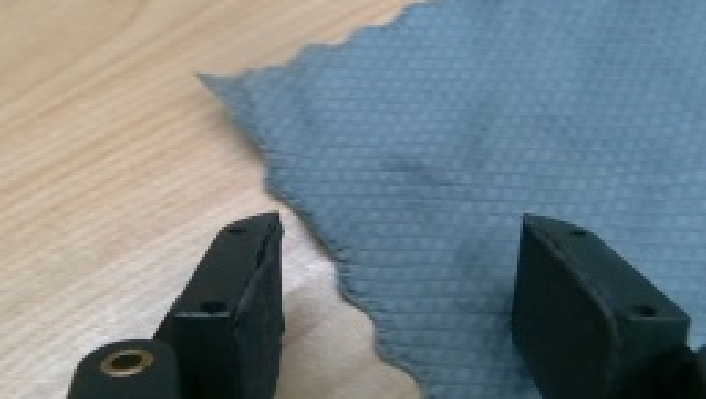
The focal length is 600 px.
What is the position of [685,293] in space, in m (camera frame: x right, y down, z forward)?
(0.063, 0.018, 0.112)

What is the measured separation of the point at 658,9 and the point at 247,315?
12.9 cm

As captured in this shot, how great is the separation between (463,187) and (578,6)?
0.196ft

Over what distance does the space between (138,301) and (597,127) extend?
0.336 ft

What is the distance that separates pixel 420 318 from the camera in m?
0.11

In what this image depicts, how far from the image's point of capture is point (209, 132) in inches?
5.20

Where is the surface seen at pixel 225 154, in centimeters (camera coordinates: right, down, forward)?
(-2.8, -1.0, 12.9)

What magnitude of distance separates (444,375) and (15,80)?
0.390ft

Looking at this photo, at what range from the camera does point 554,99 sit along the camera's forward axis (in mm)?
134

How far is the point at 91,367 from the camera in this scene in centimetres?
6.4

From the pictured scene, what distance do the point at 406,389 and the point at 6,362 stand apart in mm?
74

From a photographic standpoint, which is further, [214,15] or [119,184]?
[214,15]

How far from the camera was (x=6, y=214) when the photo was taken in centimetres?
12.3

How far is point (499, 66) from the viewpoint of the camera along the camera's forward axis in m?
0.14

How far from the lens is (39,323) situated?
0.365ft

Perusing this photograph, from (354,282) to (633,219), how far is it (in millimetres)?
57

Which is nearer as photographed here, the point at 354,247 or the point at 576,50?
the point at 354,247

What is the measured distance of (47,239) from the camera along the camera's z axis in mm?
120

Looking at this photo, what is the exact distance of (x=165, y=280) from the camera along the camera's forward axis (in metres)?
0.12

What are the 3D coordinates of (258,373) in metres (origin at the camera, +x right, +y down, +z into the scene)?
(-0.013, 0.023, 0.077)

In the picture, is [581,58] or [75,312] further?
[581,58]
